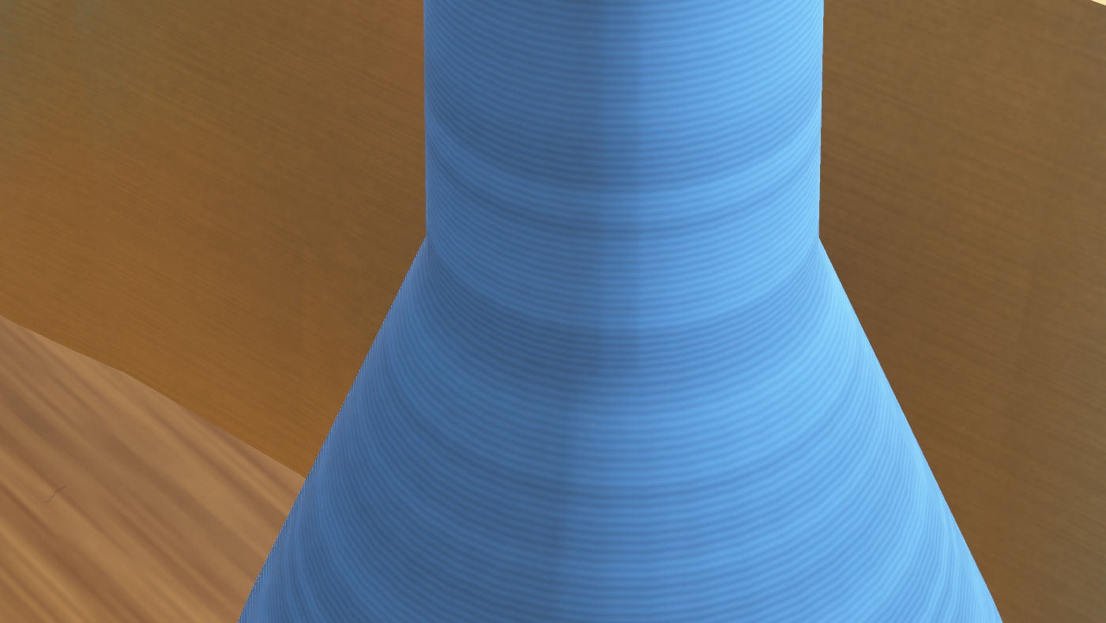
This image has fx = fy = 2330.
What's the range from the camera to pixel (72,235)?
46.3 centimetres
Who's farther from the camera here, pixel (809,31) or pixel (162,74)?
pixel (162,74)
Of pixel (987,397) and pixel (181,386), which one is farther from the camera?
pixel (181,386)
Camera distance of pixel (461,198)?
17.7 centimetres
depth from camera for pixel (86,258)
46.5 centimetres
